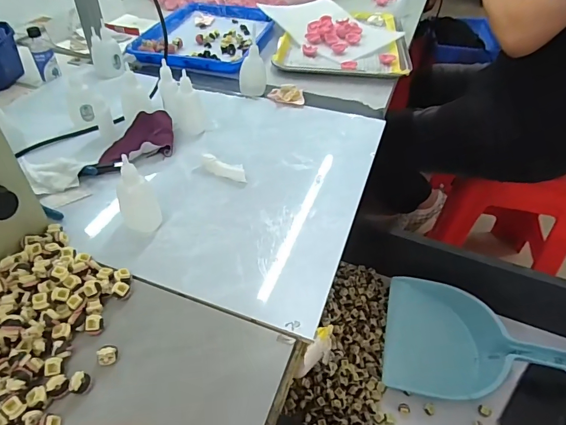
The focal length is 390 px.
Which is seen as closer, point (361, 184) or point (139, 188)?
point (139, 188)

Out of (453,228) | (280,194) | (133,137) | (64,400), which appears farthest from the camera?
(453,228)

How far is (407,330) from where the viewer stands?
2.244ft

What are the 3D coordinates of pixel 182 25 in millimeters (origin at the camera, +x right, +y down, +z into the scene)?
(-229, -423, 869)

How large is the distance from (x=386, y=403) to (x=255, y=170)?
41.0 cm

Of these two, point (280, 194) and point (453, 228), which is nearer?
point (280, 194)

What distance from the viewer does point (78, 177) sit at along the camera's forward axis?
1.556 feet

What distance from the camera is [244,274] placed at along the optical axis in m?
0.394

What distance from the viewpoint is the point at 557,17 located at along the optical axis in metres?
0.699

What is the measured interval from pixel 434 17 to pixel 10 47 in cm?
142.8

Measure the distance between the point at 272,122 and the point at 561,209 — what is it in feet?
2.688

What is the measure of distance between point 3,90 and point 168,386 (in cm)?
65.9

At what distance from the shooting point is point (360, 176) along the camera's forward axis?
0.514 m

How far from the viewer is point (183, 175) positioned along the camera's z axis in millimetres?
501

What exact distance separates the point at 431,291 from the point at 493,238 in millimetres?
919

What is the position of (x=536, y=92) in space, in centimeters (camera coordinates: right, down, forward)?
(54.9, -26.0, 88.2)

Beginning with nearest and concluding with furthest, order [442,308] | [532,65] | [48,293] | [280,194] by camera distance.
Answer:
[48,293]
[280,194]
[442,308]
[532,65]

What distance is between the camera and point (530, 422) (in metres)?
0.604

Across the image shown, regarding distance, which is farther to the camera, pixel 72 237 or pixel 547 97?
pixel 547 97

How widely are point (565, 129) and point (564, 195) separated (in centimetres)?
19.3

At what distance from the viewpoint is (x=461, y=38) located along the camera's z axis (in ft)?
4.909

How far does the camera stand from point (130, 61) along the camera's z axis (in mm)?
740

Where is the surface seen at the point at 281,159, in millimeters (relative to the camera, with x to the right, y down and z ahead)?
(-3, -72, 532)
